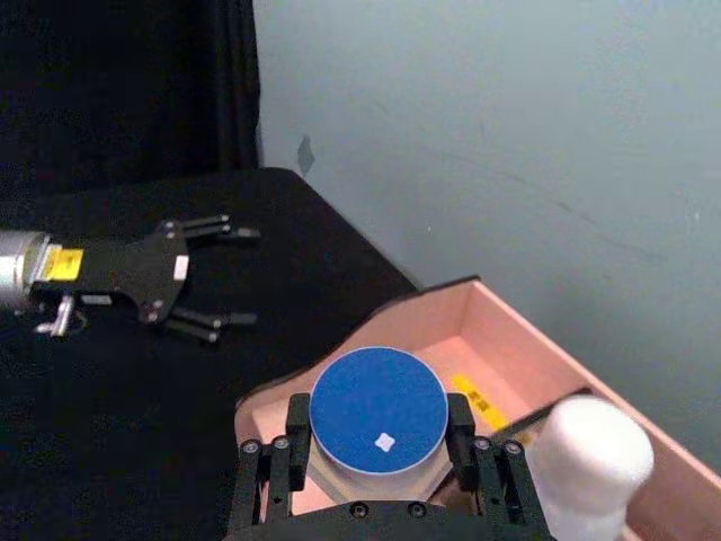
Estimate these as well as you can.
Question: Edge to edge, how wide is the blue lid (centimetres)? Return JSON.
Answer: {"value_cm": 4.5}

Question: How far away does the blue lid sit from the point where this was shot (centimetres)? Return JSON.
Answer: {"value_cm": 14.9}

